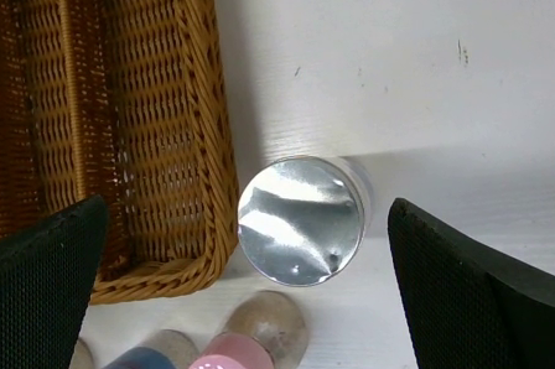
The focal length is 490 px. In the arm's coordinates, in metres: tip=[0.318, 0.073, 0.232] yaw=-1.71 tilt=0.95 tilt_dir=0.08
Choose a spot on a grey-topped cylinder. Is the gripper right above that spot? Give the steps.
Grey-topped cylinder: pixel (305, 209)
Spot straight below the gripper: (297, 195)
Gap right in the image ≈ 0.004 m
Gap up in the image ≈ -0.006 m
Image right, in the arm's axes = (cos(yaw), sin(yaw)) = (cos(-1.71), sin(-1.71)) = (-0.139, -0.990)
Image up, in the arm's axes = (-sin(yaw), cos(yaw)) = (0.990, -0.139)
Move = gap right × image right + gap up × image up = 0.004 × (-0.139, -0.990) + (-0.006) × (0.990, -0.139) = (-0.006, -0.003) m
Target = tip + move = (0.318, 0.073) + (-0.006, -0.003) = (0.312, 0.070) m
Length of the move = √((-0.006)² + (-0.003)²) = 0.007 m
Lined up (within 0.02 m)? 0.007 < 0.02, so yes
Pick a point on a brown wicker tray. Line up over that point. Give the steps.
Brown wicker tray: pixel (46, 61)
Spot straight below the gripper: (297, 195)
Gap right in the image ≈ -0.254 m
Gap up in the image ≈ 0.103 m
Image right, in the arm's axes = (cos(yaw), sin(yaw)) = (cos(-1.71), sin(-1.71)) = (-0.139, -0.990)
Image up, in the arm's axes = (-sin(yaw), cos(yaw)) = (0.990, -0.139)
Move = gap right × image right + gap up × image up = -0.254 × (-0.139, -0.990) + 0.103 × (0.990, -0.139) = (0.137, 0.237) m
Target = tip + move = (0.318, 0.073) + (0.137, 0.237) = (0.455, 0.310) m
Length of the move = √(0.137² + 0.237²) = 0.274 m
Lined up to begin with (within 0.02 m)? 0.274 ≥ 0.02, so no
